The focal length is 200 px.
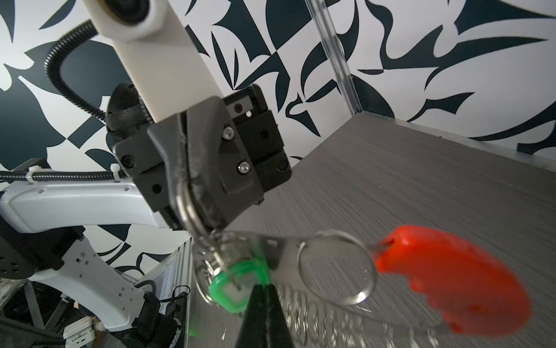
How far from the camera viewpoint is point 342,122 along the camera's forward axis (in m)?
0.737

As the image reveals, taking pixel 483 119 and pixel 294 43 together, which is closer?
pixel 483 119

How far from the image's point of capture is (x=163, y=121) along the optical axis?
0.337 ft

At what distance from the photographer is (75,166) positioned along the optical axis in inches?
20.67

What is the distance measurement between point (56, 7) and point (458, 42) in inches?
30.49

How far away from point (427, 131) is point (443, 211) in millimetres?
225

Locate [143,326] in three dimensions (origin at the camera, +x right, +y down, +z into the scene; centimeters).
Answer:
(-27.9, 29.4, 40.2)

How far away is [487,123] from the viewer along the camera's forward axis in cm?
39.0

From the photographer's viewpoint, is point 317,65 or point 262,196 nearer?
point 262,196

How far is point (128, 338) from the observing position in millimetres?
389

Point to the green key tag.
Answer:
[231,286]

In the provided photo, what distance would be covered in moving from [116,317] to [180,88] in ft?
1.549

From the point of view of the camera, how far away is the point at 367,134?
584 millimetres

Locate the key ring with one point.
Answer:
(370, 289)

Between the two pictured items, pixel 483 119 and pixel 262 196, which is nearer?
pixel 262 196

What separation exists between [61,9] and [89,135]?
9.92 inches

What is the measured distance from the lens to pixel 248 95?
13.5 cm

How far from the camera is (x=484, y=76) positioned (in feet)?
1.146

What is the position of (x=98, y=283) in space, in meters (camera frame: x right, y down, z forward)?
(-0.315, 0.179, 0.337)
